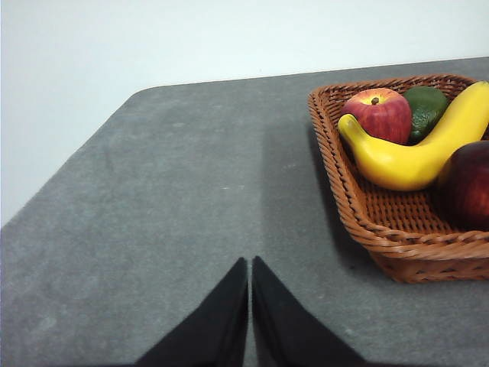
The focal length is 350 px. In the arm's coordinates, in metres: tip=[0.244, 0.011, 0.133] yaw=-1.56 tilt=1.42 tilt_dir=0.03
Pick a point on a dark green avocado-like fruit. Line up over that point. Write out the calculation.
Dark green avocado-like fruit: at (425, 109)
Where the gripper would land: below the picture
Offset right in the picture ≈ 0.176 m
Offset up in the picture ≈ 0.261 m
Picture right, in the arm's axes = (cos(yaw), sin(yaw)) = (cos(-1.56), sin(-1.56)) = (0.011, -1.000)
Picture up, in the arm's axes = (-sin(yaw), cos(yaw)) = (1.000, 0.011)
Move = offset right * picture right + offset up * picture up = 0.176 * (0.011, -1.000) + 0.261 * (1.000, 0.011) = (0.263, -0.173) m
Goal = tip + move = (0.244, 0.011) + (0.263, -0.173) = (0.507, -0.162) m
Distance to move = sqrt(0.263^2 + (-0.173)^2) = 0.315 m
Lined up before the move (within 0.02 m)? 0.315 >= 0.02, so no
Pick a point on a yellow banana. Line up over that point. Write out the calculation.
Yellow banana: at (416, 149)
Where the gripper would land: below the picture
Offset right in the picture ≈ 0.137 m
Offset up in the picture ≈ 0.184 m
Picture right, in the arm's axes = (cos(yaw), sin(yaw)) = (cos(-1.56), sin(-1.56)) = (0.011, -1.000)
Picture up, in the arm's axes = (-sin(yaw), cos(yaw)) = (1.000, 0.011)
Move = offset right * picture right + offset up * picture up = 0.137 * (0.011, -1.000) + 0.184 * (1.000, 0.011) = (0.186, -0.135) m
Goal = tip + move = (0.244, 0.011) + (0.186, -0.135) = (0.430, -0.124) m
Distance to move = sqrt(0.186^2 + (-0.135)^2) = 0.230 m
Lined up before the move (within 0.02 m)? 0.230 >= 0.02, so no
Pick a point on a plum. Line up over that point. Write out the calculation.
Plum: at (467, 184)
Where the gripper would land: below the picture
Offset right in the picture ≈ 0.151 m
Offset up in the picture ≈ 0.129 m
Picture right, in the arm's axes = (cos(yaw), sin(yaw)) = (cos(-1.56), sin(-1.56)) = (0.011, -1.000)
Picture up, in the arm's axes = (-sin(yaw), cos(yaw)) = (1.000, 0.011)
Move = offset right * picture right + offset up * picture up = 0.151 * (0.011, -1.000) + 0.129 * (1.000, 0.011) = (0.131, -0.150) m
Goal = tip + move = (0.244, 0.011) + (0.131, -0.150) = (0.375, -0.139) m
Distance to move = sqrt(0.131^2 + (-0.150)^2) = 0.199 m
Lined up before the move (within 0.02 m)? 0.199 >= 0.02, so no
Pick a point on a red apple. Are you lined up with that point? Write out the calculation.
Red apple: at (378, 114)
Where the gripper would land: below the picture
Offset right in the picture ≈ 0.114 m
Offset up in the picture ≈ 0.223 m
Picture right, in the arm's axes = (cos(yaw), sin(yaw)) = (cos(-1.56), sin(-1.56)) = (0.011, -1.000)
Picture up, in the arm's axes = (-sin(yaw), cos(yaw)) = (1.000, 0.011)
Move = offset right * picture right + offset up * picture up = 0.114 * (0.011, -1.000) + 0.223 * (1.000, 0.011) = (0.224, -0.112) m
Goal = tip + move = (0.244, 0.011) + (0.224, -0.112) = (0.468, -0.101) m
Distance to move = sqrt(0.224^2 + (-0.112)^2) = 0.250 m
Lined up (within 0.02 m)? 0.250 >= 0.02, so no
